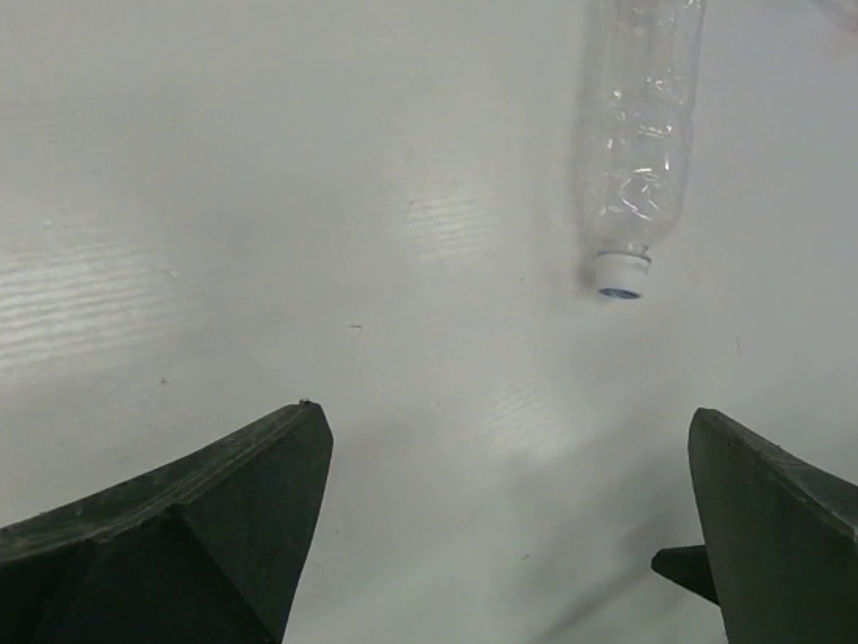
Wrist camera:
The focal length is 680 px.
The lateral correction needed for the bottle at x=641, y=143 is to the right.
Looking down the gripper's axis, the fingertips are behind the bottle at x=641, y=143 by 10.5 inches.
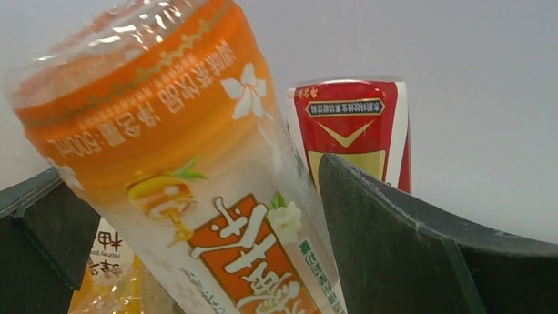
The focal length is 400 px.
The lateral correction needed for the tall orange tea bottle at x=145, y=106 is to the left.
